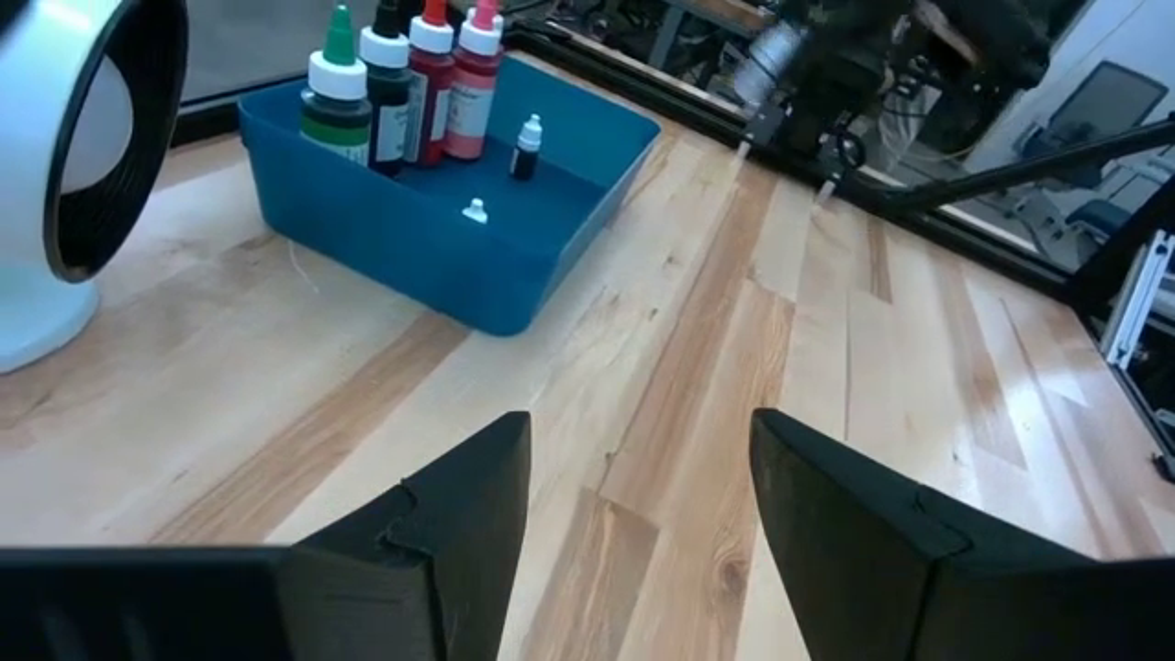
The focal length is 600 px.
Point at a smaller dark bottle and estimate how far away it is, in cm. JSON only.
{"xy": [524, 162], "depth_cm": 47.0}
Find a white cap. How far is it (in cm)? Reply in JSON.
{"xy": [336, 79], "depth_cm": 29.4}
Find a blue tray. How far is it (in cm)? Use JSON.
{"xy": [483, 272], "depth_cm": 30.0}
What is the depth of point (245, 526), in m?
0.216
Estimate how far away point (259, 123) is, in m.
0.294
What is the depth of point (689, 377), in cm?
36.1
